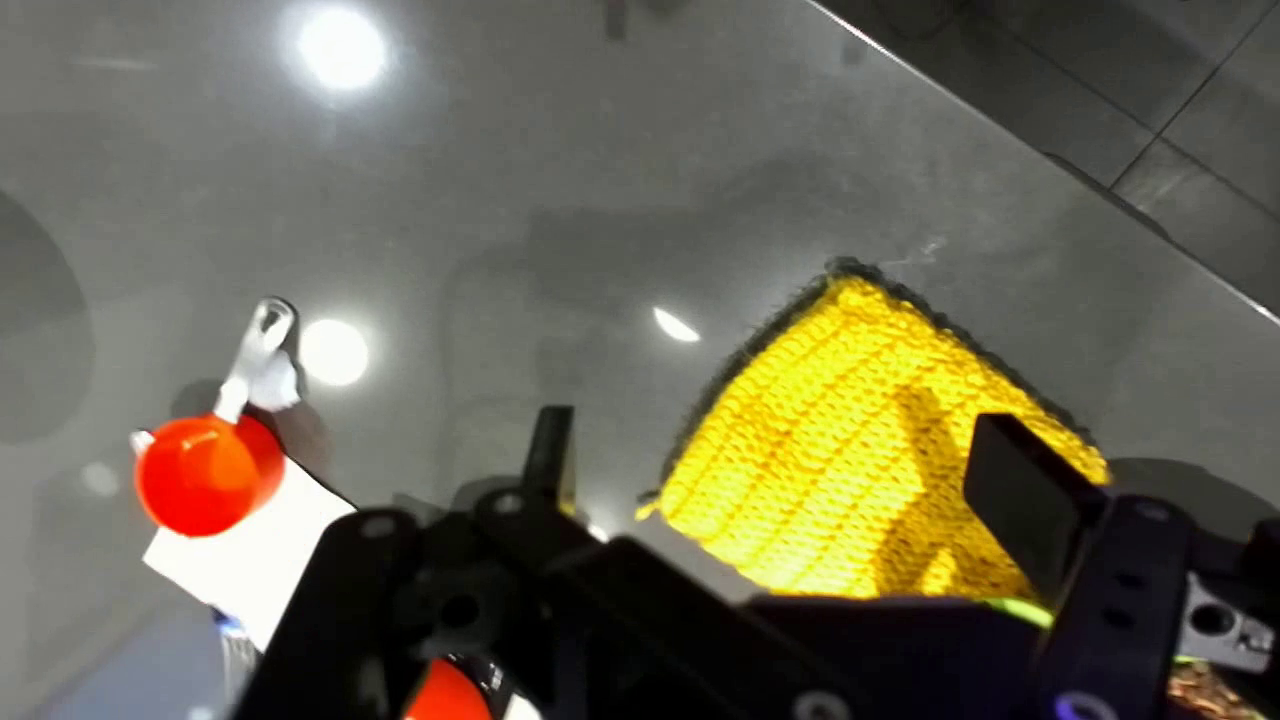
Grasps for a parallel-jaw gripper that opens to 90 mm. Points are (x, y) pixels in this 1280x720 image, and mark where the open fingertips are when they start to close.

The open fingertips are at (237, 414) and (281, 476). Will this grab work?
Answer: No

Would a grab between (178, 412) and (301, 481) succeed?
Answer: Yes

